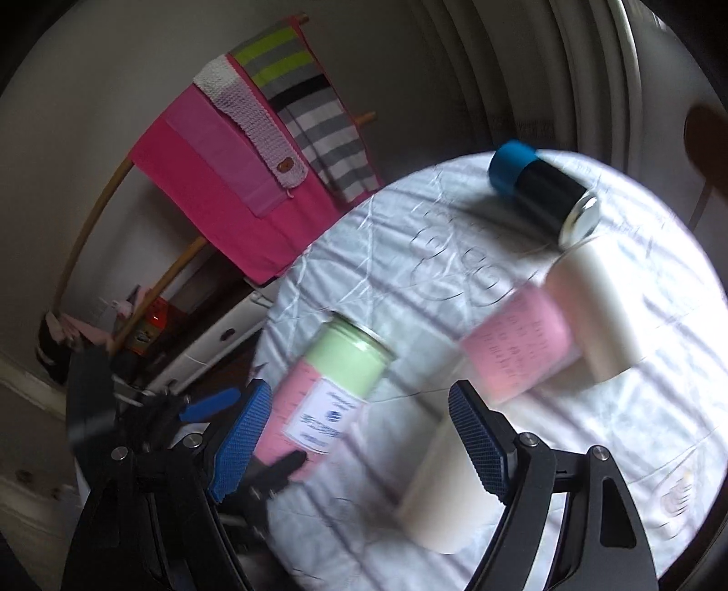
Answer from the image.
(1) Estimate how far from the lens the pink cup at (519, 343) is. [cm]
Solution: Estimated at 15 centimeters.
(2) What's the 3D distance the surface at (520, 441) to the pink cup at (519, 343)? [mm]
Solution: Looks like 92 millimeters.
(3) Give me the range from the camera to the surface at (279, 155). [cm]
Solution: Roughly 80 centimeters.
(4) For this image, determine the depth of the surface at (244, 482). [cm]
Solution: Somewhere near 14 centimeters.
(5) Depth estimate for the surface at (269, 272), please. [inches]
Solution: The depth is 43 inches.
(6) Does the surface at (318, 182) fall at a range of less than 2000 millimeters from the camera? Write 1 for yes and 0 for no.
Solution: 1
